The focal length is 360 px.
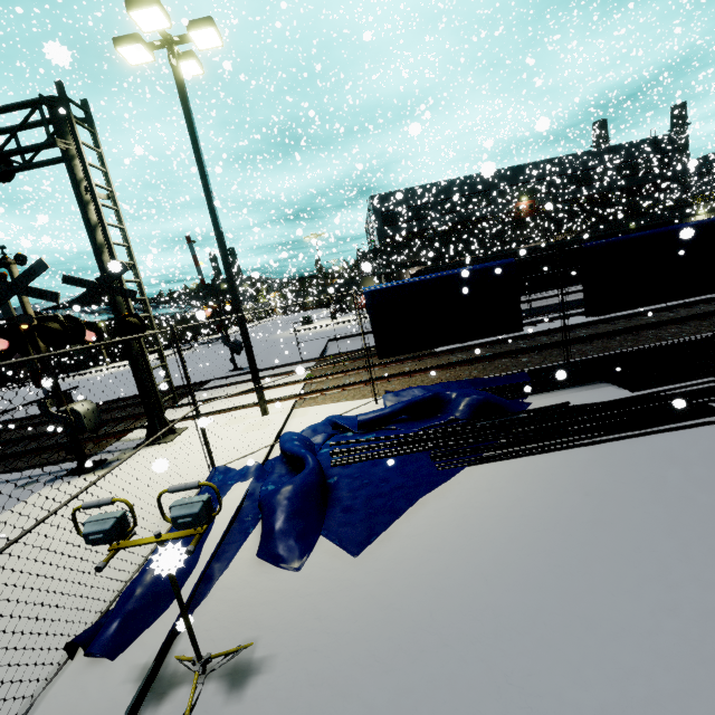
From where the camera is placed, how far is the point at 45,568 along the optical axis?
520 centimetres

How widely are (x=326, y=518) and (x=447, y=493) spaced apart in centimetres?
181

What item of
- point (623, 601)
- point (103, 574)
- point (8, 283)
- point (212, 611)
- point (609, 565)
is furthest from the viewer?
point (8, 283)

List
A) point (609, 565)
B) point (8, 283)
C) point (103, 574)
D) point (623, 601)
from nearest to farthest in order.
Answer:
point (623, 601)
point (609, 565)
point (103, 574)
point (8, 283)

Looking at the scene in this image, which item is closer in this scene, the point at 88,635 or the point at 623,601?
the point at 623,601

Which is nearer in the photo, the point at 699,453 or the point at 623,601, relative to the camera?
the point at 623,601

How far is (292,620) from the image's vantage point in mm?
3682

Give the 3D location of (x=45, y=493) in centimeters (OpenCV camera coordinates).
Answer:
(-690, 300, 790)

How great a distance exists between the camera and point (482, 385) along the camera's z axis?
30.1 feet

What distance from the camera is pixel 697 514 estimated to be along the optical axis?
158 inches

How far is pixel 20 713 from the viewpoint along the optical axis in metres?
3.12

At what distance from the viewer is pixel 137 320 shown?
9016mm

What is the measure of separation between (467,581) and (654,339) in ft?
34.8

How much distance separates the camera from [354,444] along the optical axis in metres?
7.23

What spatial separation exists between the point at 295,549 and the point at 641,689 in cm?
351

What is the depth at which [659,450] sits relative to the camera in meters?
5.29

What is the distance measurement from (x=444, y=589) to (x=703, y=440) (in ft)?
15.5

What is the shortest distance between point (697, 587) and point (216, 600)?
15.9ft

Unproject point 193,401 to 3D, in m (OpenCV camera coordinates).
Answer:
(-3.21, 0.86, 7.00)

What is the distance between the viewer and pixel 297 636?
350 centimetres

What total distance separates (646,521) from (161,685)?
5258 mm

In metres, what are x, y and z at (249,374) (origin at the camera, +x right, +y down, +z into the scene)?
(-5.36, 0.86, 17.78)

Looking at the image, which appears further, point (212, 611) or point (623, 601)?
point (212, 611)
